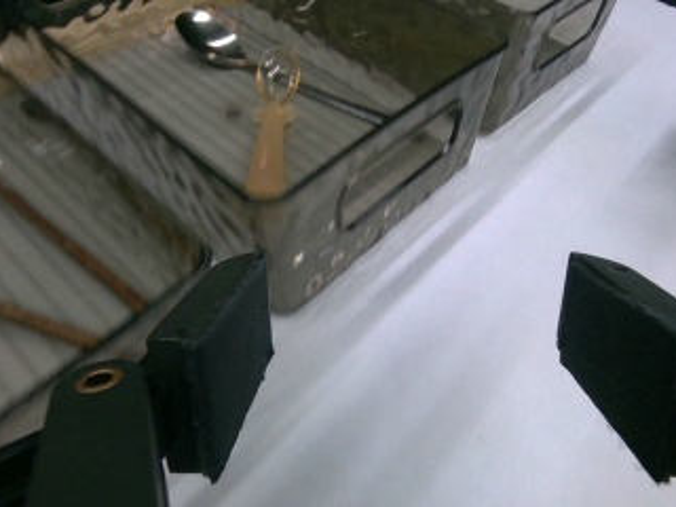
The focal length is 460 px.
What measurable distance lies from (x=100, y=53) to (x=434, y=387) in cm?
30.8

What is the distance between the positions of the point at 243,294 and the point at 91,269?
15.7 cm

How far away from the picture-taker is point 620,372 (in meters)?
0.08

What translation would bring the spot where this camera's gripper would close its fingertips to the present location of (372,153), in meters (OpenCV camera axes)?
(-0.006, -0.046, 0.062)

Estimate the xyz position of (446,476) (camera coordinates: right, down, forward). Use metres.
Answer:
(0.041, 0.084, 0.169)

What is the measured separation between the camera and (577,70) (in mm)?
328

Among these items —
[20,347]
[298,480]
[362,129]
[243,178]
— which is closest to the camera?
[298,480]

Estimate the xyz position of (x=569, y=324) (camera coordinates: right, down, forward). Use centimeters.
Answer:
(4.8, 1.5, 9.0)

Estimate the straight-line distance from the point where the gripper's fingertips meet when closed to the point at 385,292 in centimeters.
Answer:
10.4

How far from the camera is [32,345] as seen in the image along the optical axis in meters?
0.20

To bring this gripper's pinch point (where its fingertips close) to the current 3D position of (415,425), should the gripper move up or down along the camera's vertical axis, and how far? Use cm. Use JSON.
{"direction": "down", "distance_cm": 6.1}

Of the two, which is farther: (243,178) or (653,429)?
(243,178)

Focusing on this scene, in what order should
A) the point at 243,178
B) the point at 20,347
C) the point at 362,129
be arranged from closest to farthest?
the point at 20,347
the point at 243,178
the point at 362,129

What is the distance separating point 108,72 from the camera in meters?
0.31

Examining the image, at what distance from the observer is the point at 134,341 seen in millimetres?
194

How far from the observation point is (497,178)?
26.1 cm

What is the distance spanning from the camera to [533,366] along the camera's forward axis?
194 mm

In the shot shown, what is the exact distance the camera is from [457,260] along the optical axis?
0.23 metres

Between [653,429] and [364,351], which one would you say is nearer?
[653,429]

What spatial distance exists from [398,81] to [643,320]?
24.6cm

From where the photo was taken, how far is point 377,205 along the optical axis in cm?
20.7

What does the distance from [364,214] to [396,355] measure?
0.06 meters

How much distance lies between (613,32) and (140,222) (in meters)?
0.39

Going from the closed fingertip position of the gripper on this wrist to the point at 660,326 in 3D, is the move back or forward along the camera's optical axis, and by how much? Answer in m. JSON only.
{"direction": "back", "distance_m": 0.046}

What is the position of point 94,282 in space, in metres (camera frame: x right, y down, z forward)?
(-0.109, 0.013, 0.216)

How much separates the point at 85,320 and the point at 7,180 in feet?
0.34
